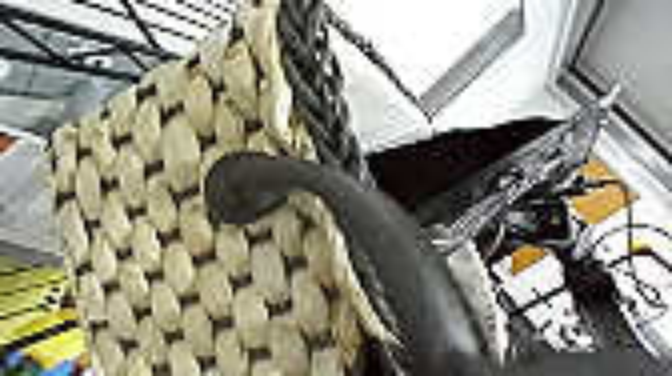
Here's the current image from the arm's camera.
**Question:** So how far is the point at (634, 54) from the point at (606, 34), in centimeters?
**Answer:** 25.7

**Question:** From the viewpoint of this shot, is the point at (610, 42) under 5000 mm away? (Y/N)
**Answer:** Y

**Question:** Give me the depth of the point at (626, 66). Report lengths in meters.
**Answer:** 2.654

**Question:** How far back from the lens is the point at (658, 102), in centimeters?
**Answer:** 260.5

